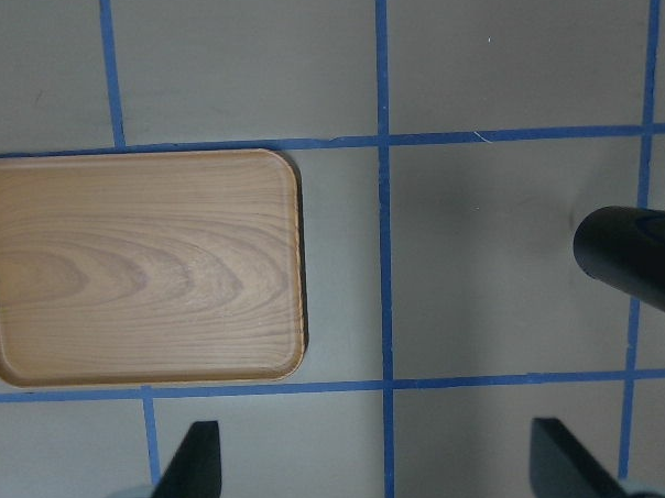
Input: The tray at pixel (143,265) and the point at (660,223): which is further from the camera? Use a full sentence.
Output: Of the pair the tray at pixel (143,265) and the point at (660,223), the one farther out is the tray at pixel (143,265).
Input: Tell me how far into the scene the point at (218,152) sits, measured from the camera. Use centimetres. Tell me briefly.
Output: The point at (218,152) sits 47.2 centimetres from the camera.
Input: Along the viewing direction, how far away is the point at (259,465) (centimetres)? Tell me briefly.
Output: The point at (259,465) sits 52.8 centimetres from the camera.
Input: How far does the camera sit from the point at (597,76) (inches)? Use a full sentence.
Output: In this image, the depth of the point at (597,76) is roughly 18.2 inches.
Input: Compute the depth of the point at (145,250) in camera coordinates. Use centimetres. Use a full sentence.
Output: Seen from the camera, the point at (145,250) lies at a depth of 48.7 centimetres.
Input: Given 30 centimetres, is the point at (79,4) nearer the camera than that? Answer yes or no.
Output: No.
